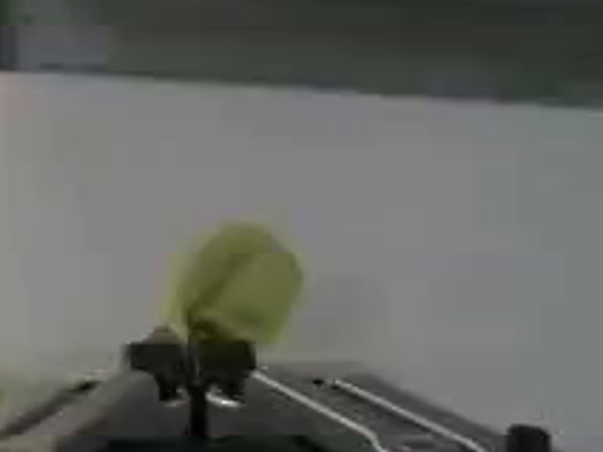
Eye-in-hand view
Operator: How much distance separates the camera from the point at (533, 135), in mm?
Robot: 405 millimeters
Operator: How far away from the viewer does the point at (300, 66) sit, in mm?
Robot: 1339 millimeters
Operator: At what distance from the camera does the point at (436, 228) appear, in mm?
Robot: 339 millimeters
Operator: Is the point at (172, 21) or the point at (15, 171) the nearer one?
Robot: The point at (15, 171)
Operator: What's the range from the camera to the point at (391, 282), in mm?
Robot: 310 millimeters
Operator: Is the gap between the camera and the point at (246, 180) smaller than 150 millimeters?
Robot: No
